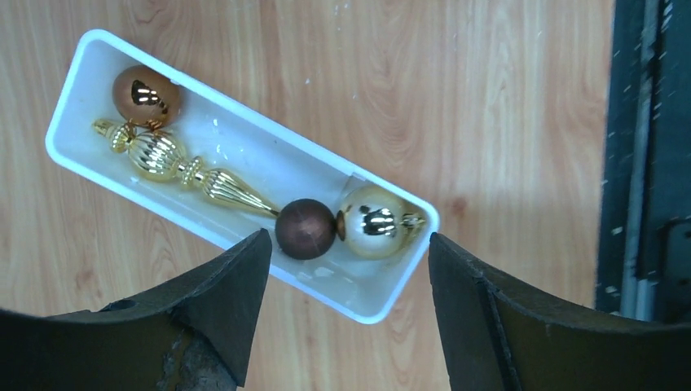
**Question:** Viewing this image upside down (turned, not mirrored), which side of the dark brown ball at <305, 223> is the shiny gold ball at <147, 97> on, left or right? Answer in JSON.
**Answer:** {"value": "right"}

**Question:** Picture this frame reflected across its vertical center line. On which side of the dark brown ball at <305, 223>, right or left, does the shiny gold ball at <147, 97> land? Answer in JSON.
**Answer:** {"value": "right"}

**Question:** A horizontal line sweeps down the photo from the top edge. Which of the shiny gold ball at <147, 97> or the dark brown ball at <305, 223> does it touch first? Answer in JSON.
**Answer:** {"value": "the shiny gold ball"}

